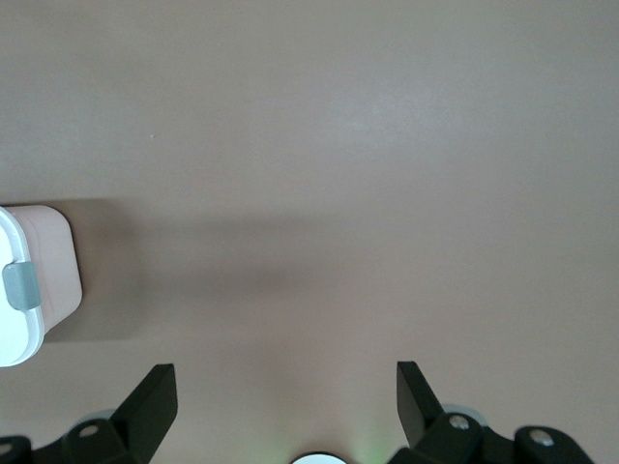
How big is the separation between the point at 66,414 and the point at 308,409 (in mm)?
471

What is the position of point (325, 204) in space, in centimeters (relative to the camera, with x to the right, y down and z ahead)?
(2.2, -4.8, 61.3)

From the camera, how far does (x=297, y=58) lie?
1.869 feet

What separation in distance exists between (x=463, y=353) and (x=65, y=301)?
0.67m

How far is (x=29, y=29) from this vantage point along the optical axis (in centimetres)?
57.9

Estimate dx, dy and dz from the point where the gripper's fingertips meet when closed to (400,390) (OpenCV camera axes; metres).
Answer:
(0.045, 0.001, -0.020)

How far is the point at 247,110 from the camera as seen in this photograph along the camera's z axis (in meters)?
0.59

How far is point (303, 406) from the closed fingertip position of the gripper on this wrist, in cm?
58.8

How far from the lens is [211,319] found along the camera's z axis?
2.177 ft

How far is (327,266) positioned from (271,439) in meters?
0.36

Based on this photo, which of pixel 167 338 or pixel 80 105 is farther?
pixel 167 338

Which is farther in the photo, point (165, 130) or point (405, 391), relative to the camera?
point (165, 130)

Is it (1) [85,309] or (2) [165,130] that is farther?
(1) [85,309]

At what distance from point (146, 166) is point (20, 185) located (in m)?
0.22

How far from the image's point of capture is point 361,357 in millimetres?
665

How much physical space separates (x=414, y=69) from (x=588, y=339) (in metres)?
0.54

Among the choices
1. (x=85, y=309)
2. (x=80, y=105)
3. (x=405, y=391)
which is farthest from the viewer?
(x=85, y=309)

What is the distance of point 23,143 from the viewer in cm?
61.5

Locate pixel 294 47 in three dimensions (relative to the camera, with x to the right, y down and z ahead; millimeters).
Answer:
(-26, -283, 567)

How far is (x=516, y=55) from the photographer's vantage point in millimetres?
554

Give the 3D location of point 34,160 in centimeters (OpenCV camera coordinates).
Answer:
(-46.4, -12.2, 62.0)

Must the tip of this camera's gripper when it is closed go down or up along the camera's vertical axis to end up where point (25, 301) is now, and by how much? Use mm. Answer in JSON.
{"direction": "down", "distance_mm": 31}

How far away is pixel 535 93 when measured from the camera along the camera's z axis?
0.56 m

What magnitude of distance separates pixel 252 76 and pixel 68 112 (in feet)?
1.01

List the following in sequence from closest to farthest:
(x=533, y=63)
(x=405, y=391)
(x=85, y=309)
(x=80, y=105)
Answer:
(x=405, y=391)
(x=533, y=63)
(x=80, y=105)
(x=85, y=309)

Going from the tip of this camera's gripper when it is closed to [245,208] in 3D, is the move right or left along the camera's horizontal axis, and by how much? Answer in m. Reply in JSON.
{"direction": "left", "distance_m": 0.099}

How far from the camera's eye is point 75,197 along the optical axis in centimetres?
63.0
